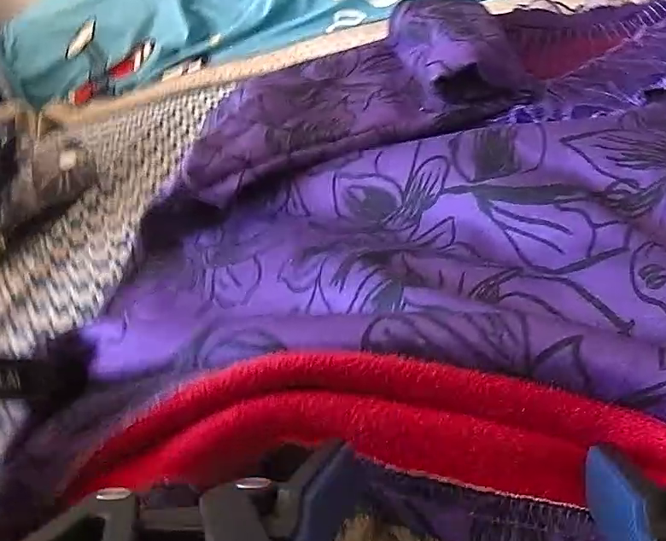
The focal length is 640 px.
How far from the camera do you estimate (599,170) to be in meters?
0.27

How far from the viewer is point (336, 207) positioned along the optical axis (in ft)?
1.11

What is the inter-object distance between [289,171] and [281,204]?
0.02 metres

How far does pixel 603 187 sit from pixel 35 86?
80.5cm

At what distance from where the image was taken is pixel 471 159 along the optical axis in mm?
298

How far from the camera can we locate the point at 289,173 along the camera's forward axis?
365 millimetres

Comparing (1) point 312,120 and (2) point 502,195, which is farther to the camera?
(1) point 312,120

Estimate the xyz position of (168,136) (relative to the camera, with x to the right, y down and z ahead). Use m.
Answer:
(-0.153, -0.121, 0.563)

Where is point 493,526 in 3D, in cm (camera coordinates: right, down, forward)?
(4.1, 6.8, 15.7)

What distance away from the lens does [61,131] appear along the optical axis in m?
0.76

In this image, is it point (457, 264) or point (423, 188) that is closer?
point (457, 264)

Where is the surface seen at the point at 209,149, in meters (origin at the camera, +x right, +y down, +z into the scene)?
(-0.073, -0.069, 0.363)

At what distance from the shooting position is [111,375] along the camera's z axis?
24.6 cm

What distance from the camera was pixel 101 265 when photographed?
40.3 cm

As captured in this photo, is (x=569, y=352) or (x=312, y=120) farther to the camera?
(x=312, y=120)

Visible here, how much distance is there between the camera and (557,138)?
0.947 ft

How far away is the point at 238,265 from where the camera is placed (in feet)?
1.03

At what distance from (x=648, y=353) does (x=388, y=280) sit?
0.10 m

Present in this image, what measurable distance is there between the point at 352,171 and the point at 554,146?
10.8cm

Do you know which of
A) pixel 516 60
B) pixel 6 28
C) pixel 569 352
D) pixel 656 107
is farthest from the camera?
pixel 6 28

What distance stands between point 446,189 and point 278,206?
11.1cm

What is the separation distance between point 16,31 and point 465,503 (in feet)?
2.97

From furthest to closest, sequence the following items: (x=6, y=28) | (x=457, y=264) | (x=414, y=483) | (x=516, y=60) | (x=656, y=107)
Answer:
(x=6, y=28)
(x=516, y=60)
(x=656, y=107)
(x=457, y=264)
(x=414, y=483)
